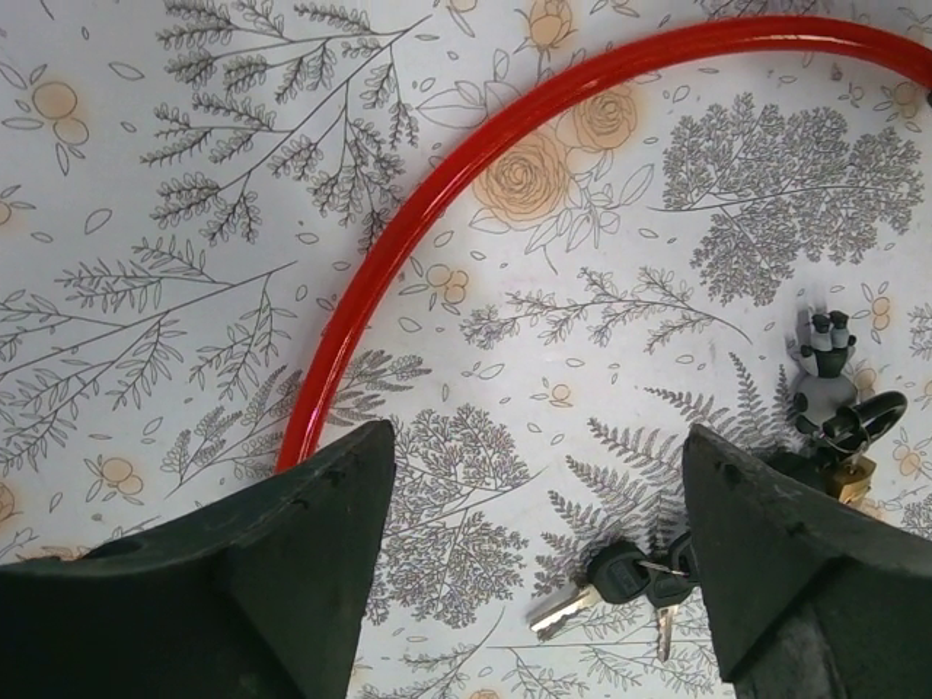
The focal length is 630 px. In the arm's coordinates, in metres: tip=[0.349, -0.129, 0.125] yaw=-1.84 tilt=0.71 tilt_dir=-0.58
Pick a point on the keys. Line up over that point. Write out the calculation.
Keys: at (625, 577)
Where the gripper would land: (467, 346)
Error right in the image ≈ 0.069 m
Error up in the image ≈ -0.110 m
Image right, in the arm's axes = (cos(yaw), sin(yaw)) = (cos(-1.84), sin(-1.84)) = (-0.266, -0.964)
Image up, in the arm's axes = (-sin(yaw), cos(yaw)) = (0.964, -0.266)
Move = error right × image right + error up × image up = 0.069 × (-0.266, -0.964) + (-0.110) × (0.964, -0.266) = (-0.124, -0.037) m
Goal = tip + move = (0.349, -0.129) + (-0.124, -0.037) = (0.225, -0.166) m
Distance to move = √((-0.124)² + (-0.037)²) = 0.129 m
Lined up before the move (within 0.02 m)? 0.129 ≥ 0.02, so no
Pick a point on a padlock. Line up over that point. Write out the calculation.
Padlock: at (852, 476)
Where the gripper would land: (467, 346)
Error right in the image ≈ 0.179 m
Error up in the image ≈ -0.068 m
Image right, in the arm's axes = (cos(yaw), sin(yaw)) = (cos(-1.84), sin(-1.84)) = (-0.266, -0.964)
Image up, in the arm's axes = (-sin(yaw), cos(yaw)) = (0.964, -0.266)
Move = error right × image right + error up × image up = 0.179 × (-0.266, -0.964) + (-0.068) × (0.964, -0.266) = (-0.113, -0.154) m
Goal = tip + move = (0.349, -0.129) + (-0.113, -0.154) = (0.236, -0.283) m
Distance to move = √((-0.113)² + (-0.154)²) = 0.191 m
Lined up before the move (within 0.02 m)? 0.191 ≥ 0.02, so no
